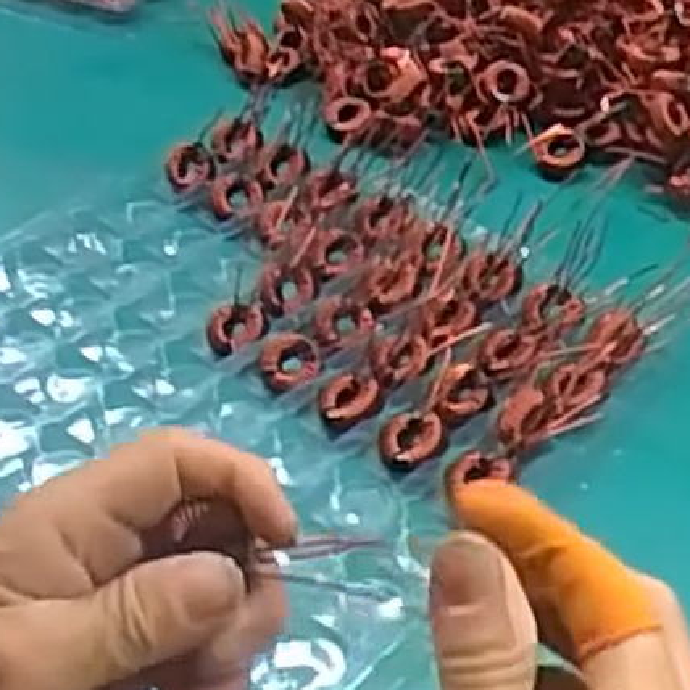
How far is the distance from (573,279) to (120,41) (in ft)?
1.086

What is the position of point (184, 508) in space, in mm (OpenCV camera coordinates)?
(-42, 42, 328)

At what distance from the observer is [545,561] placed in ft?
1.011

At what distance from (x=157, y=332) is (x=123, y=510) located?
23.8cm

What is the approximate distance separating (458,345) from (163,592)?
24.8 centimetres

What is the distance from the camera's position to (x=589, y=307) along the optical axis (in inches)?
21.59

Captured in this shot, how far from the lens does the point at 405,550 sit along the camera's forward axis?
19.14 inches

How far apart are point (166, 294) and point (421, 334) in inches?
4.87

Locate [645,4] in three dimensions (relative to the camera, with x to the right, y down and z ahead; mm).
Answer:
(165, -187, 669)

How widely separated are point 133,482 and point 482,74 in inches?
15.93

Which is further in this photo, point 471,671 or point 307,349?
point 307,349

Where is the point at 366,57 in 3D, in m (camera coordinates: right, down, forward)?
(0.012, -0.163, 0.694)

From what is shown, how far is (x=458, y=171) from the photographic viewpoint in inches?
24.42

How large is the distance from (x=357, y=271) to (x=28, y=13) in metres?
0.321

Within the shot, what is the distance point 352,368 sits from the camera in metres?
0.529

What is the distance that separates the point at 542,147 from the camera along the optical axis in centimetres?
64.6

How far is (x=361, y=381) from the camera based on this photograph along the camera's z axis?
0.525 metres

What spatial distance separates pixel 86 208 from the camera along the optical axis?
2.018ft

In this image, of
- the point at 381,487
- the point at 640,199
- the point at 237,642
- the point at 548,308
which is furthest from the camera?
the point at 640,199

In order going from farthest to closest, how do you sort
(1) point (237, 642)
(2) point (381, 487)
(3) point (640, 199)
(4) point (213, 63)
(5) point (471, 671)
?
(4) point (213, 63) > (3) point (640, 199) > (2) point (381, 487) > (1) point (237, 642) > (5) point (471, 671)

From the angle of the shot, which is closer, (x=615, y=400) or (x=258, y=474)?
(x=258, y=474)

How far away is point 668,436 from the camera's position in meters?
0.513

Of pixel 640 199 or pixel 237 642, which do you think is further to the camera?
pixel 640 199
